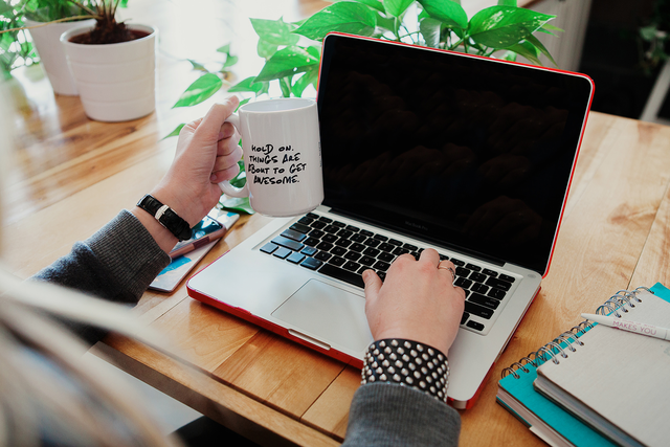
(1) Camera-to-gray knit sweater sleeve at (110, 266) range? In meters, please.
Solution: 0.612 metres.
(2) What's the depth to the white ceramic planter at (114, 75)? In meters, please.
Solution: The depth is 0.983 metres.
(3) In this image, which is closer: the beaded bracelet at (407, 366) or the laptop keyboard at (378, 256)?
Solution: The beaded bracelet, it seems.
(4) Can you tell how far the white ceramic mug at (280, 156) is from the camera? In meters, please.
Solution: About 0.616 metres from the camera.
(5) Tell me how much more distant the spot at (133, 73) is than the spot at (13, 335). In meters, please.
Solution: Looks like 0.572 metres.
(6) What is the depth value of the spot at (593, 190)? In meters, please.
Solution: About 0.847 metres from the camera.
(7) Looking at this photo, what's the depth of the laptop at (417, 197)? In meters, please.
Solution: It's roughly 0.697 metres from the lens.
(8) Let me know the depth of the spot at (559, 86). In meters, please.
Solution: 0.597 metres.
